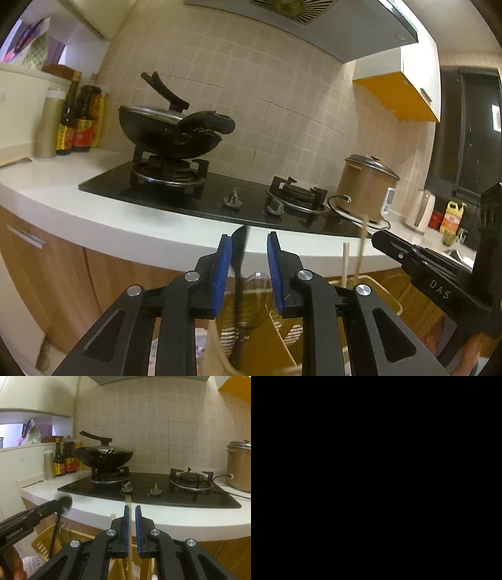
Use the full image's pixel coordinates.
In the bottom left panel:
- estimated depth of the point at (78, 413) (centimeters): 89.9
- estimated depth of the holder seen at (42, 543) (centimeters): 14.1
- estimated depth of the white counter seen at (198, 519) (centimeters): 23.0
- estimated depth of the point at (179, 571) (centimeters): 4.1
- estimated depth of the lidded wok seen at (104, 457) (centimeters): 47.3
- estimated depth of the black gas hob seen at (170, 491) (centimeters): 41.4
